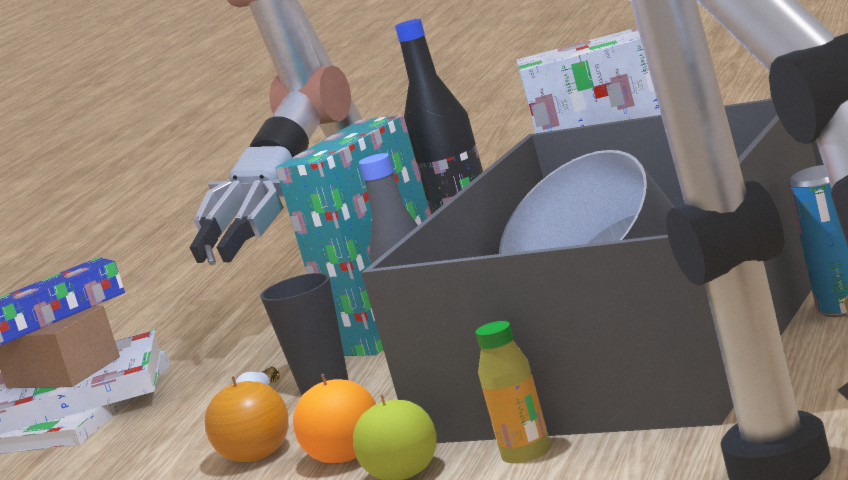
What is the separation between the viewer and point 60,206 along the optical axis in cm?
320.0

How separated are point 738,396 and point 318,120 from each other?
0.832m

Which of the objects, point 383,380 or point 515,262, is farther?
point 383,380

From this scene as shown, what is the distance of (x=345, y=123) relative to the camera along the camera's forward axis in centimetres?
224.2

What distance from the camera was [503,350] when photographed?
164.1 cm

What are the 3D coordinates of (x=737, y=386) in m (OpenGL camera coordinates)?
(0.239, -0.112, -1.477)

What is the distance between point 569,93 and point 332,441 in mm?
613

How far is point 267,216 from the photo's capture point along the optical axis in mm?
2055

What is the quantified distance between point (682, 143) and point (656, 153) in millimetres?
571

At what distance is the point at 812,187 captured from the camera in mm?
1751

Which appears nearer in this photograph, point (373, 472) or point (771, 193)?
point (373, 472)

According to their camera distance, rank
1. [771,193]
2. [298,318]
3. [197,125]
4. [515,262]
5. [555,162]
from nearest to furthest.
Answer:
1. [515,262]
2. [771,193]
3. [298,318]
4. [555,162]
5. [197,125]

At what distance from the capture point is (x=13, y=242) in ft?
9.949

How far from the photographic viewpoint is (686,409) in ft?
5.360

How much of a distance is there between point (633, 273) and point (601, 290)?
1.35 inches

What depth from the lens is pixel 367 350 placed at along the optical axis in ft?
6.697

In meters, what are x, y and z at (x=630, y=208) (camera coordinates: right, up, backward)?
(0.209, 0.032, -1.962)
